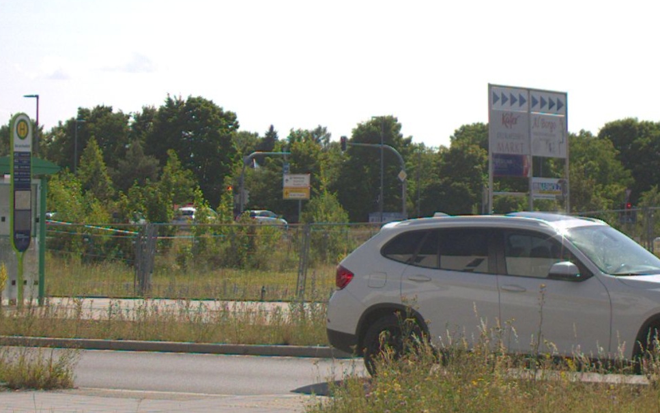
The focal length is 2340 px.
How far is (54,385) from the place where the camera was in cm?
2041

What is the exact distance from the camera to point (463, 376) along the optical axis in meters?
17.2

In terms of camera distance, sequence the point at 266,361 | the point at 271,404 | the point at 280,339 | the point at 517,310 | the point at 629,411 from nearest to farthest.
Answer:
1. the point at 629,411
2. the point at 271,404
3. the point at 517,310
4. the point at 266,361
5. the point at 280,339

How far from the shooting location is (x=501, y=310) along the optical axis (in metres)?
20.6

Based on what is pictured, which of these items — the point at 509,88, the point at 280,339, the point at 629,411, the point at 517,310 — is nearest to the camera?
the point at 629,411

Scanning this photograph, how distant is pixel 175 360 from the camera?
2426cm

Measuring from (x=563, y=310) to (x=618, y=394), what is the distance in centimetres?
354

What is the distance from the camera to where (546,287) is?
2042 centimetres

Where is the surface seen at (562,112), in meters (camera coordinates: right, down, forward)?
(3.28, -1.31, 33.19)

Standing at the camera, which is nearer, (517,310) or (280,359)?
(517,310)

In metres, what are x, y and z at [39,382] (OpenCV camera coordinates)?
(-2.53, 1.52, 20.35)

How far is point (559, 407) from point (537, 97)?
17561 millimetres

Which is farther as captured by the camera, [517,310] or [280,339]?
[280,339]

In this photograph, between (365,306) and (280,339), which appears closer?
(365,306)

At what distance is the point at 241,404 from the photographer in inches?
735

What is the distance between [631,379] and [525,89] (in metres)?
15.4

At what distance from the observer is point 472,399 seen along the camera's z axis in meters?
16.1

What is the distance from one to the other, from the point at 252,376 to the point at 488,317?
2825 mm

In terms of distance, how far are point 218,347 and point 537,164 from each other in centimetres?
820

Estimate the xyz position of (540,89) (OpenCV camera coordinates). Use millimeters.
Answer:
(2949, -1627, 32791)

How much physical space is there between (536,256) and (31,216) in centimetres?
1825

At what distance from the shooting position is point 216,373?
74.8 feet

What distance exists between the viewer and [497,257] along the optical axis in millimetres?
21958
